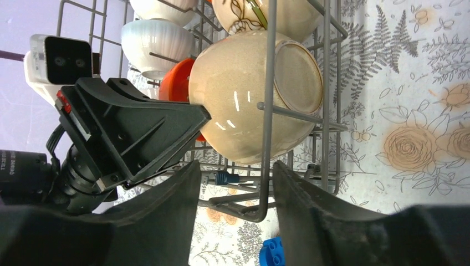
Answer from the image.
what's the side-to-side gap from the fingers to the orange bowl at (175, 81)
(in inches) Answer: left 2.9
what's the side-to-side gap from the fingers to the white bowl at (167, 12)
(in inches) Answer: left 4.4
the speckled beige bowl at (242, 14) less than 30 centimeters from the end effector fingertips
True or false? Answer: true
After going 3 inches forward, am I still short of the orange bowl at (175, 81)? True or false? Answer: true
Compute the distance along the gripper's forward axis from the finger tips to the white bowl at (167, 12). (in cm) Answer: 31.0
